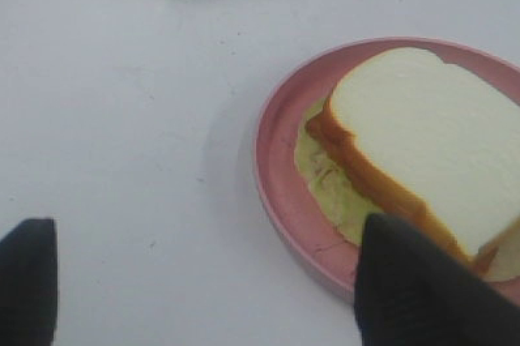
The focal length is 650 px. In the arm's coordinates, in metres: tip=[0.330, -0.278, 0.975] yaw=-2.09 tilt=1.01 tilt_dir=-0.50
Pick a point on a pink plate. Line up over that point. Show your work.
Pink plate: at (278, 197)
Spot straight below the gripper: below the picture
Error right in the picture: about 0.043 m
Error up in the picture: about 0.147 m
Picture right, in the arm's axes = (cos(yaw), sin(yaw)) = (cos(-2.09), sin(-2.09)) = (-0.496, -0.868)
Picture up, in the arm's axes = (-sin(yaw), cos(yaw)) = (0.868, -0.496)
Move = error right * picture right + error up * picture up = 0.043 * (-0.496, -0.868) + 0.147 * (0.868, -0.496) = (0.106, -0.110) m
Goal = tip + move = (0.330, -0.278) + (0.106, -0.110) = (0.436, -0.388) m
Length of the move = sqrt(0.106^2 + (-0.110)^2) = 0.153 m
Lined up already (within 0.02 m)? 0.153 >= 0.02, so no
